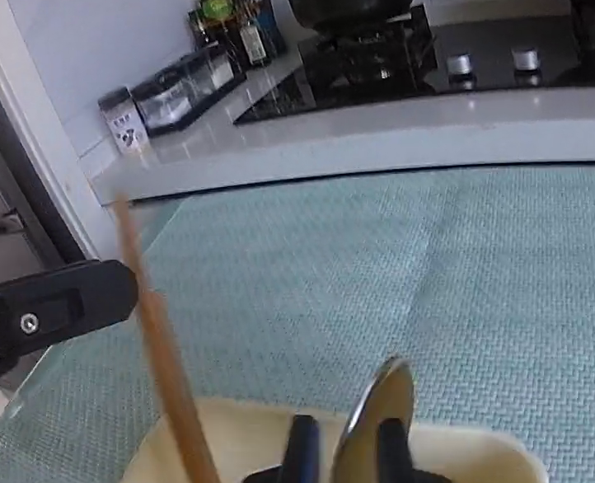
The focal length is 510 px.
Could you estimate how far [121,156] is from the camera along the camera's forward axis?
0.845 m

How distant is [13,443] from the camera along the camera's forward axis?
419 millimetres

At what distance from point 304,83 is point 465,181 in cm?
39.9

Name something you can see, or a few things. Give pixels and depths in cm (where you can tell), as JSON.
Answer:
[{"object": "spoon", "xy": [365, 452]}, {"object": "cream holder", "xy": [526, 472], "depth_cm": 13.7}]

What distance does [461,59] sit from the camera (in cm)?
60.7

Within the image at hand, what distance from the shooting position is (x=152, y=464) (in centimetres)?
19.9

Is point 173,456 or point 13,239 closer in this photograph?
point 173,456

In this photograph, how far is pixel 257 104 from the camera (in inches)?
31.29

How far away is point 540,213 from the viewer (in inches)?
17.43

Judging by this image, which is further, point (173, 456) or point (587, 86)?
point (587, 86)

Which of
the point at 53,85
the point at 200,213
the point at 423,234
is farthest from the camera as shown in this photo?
the point at 53,85

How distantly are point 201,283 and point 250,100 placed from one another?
432mm

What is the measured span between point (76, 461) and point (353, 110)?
519mm

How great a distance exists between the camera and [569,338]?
31.9cm

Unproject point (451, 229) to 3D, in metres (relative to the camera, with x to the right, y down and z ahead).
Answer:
(0.146, -0.013, 0.468)

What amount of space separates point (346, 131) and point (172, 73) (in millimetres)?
405

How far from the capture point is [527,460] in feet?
0.454

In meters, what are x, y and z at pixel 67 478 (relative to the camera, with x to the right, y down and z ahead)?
(-0.199, 0.192, 0.362)
